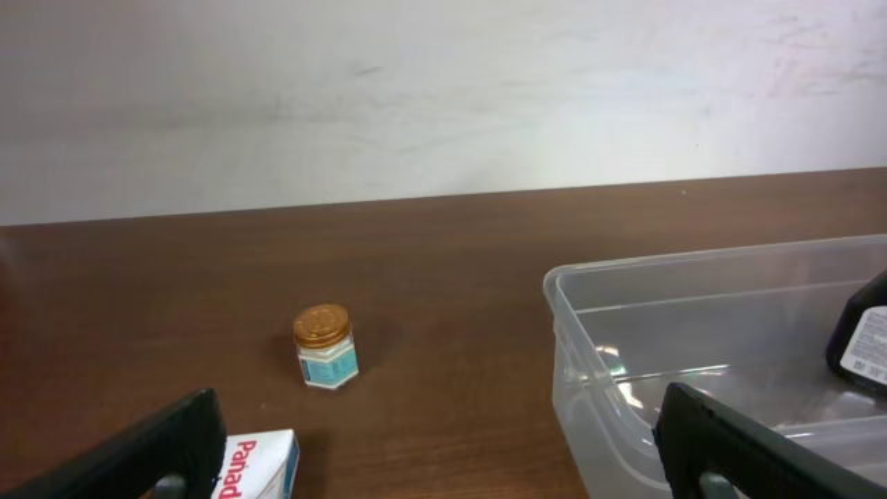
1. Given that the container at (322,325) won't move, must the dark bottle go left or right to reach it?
Left
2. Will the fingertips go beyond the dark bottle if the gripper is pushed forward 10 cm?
Nope
